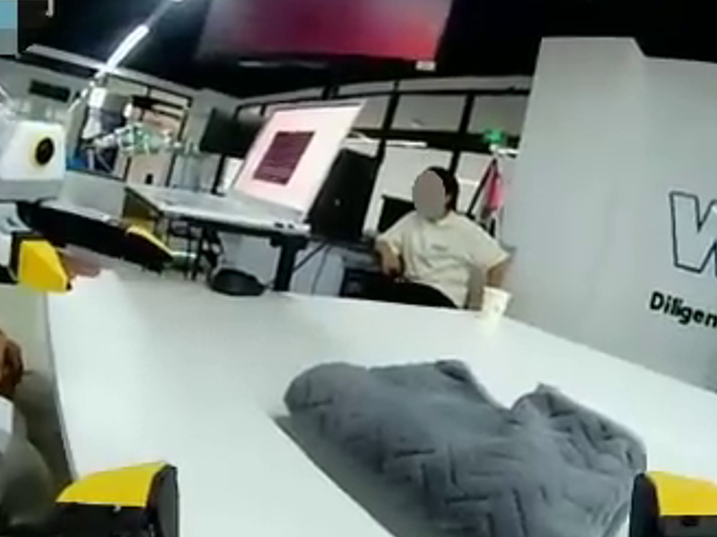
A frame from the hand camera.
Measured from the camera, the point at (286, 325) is 25.1 in away.
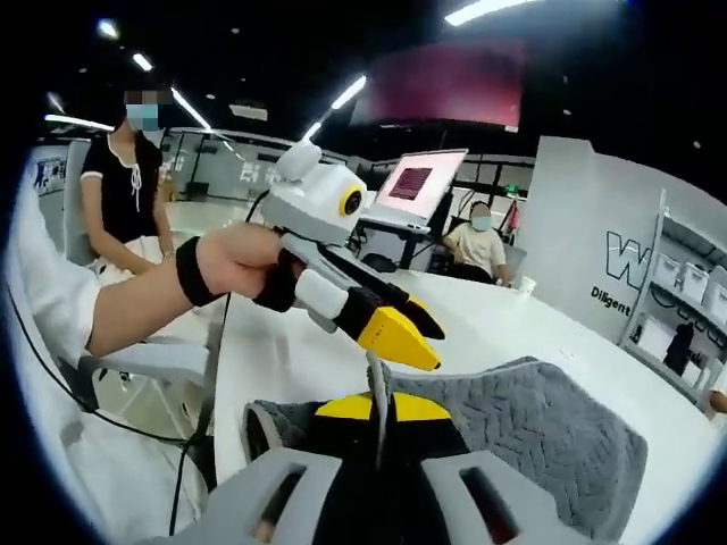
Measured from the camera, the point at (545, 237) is 84.3 in away.
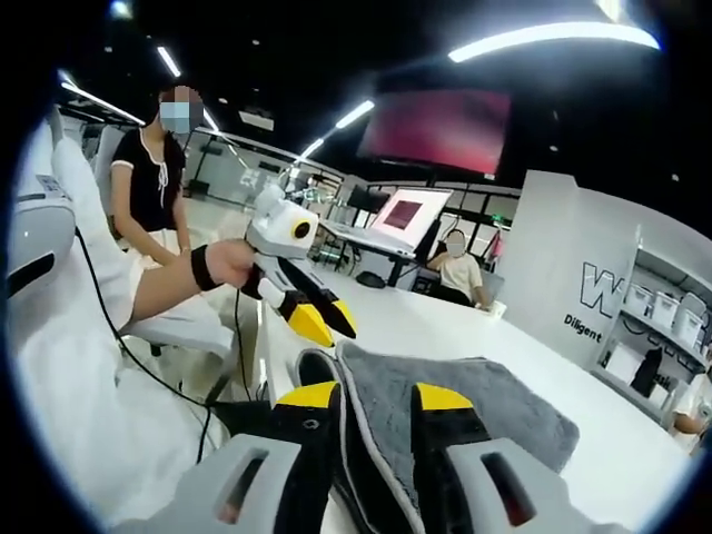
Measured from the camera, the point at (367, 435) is 4.9 in away.
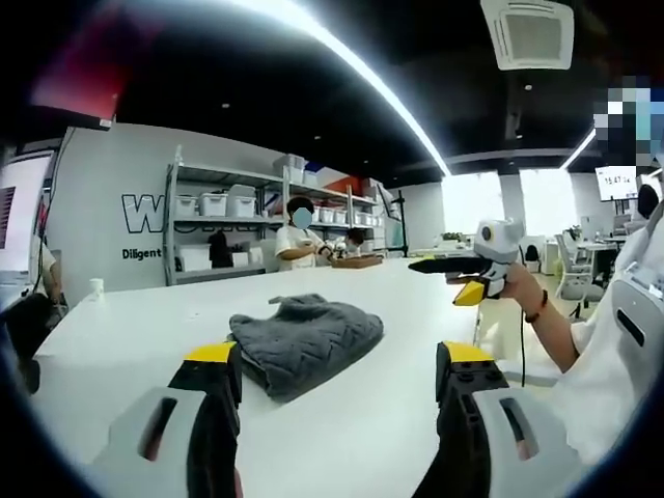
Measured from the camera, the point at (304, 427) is 6.1 in away.
